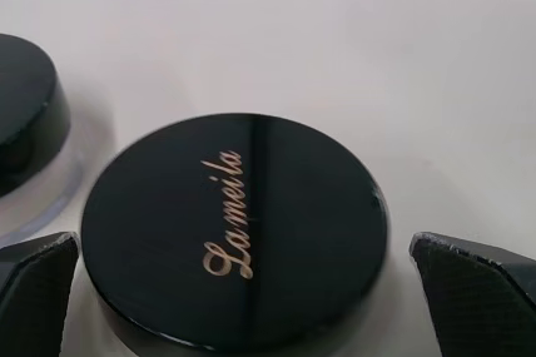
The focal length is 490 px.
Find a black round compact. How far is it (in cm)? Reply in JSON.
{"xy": [234, 227], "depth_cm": 8.0}
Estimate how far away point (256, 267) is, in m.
0.075
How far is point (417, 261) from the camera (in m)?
0.098
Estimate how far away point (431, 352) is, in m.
0.092
